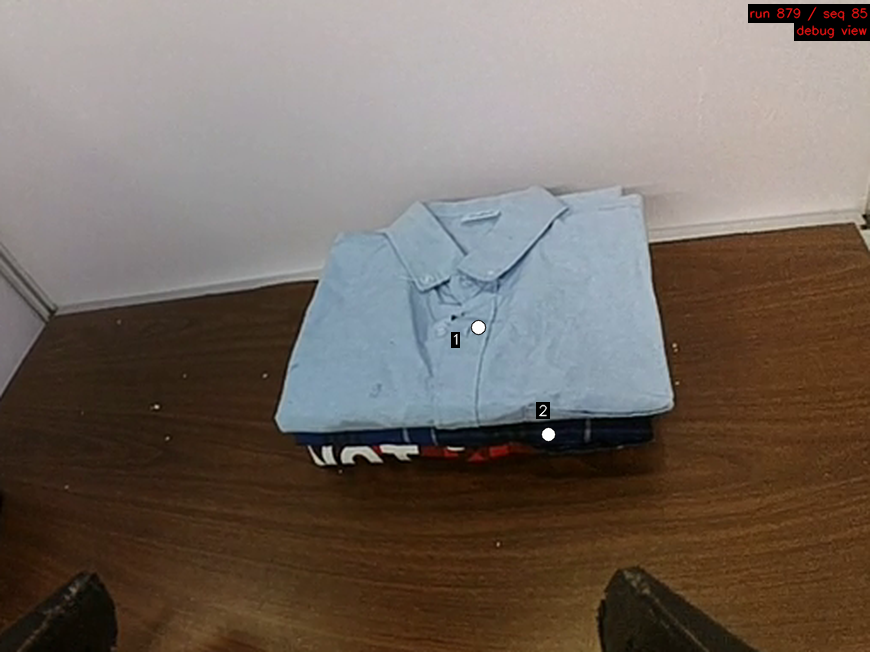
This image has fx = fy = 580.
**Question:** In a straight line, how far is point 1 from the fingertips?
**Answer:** Point 1 is 12.2 inches away.

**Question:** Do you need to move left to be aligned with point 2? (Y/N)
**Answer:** N

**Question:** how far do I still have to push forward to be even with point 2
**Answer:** Still 9.1 inches.

